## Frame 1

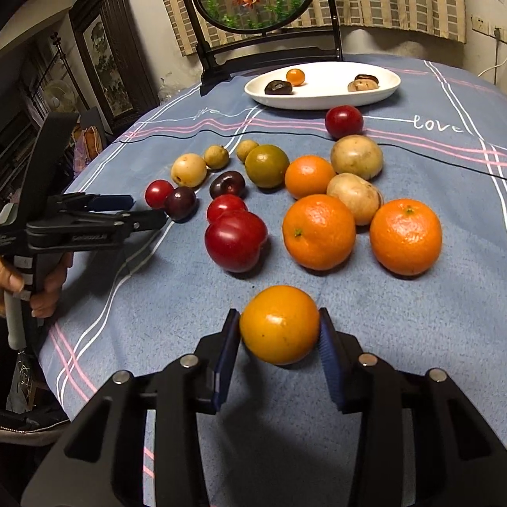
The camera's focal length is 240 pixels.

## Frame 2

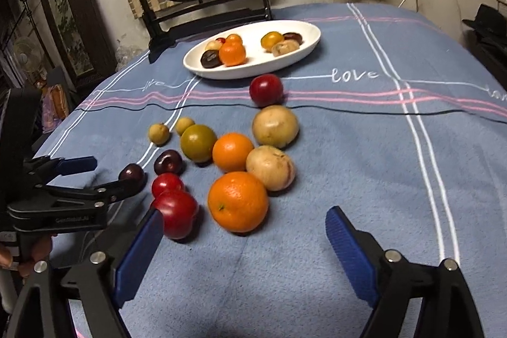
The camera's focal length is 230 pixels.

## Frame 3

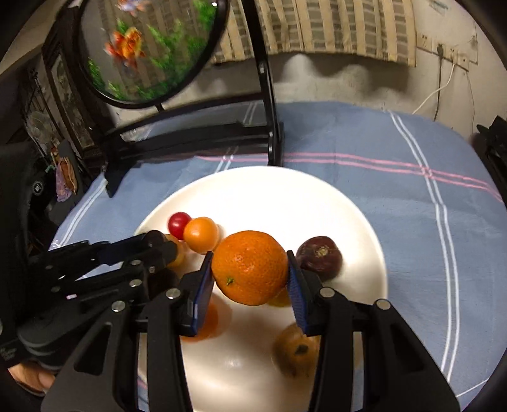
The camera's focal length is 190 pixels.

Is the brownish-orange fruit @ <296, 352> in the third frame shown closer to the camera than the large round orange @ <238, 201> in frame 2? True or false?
True.
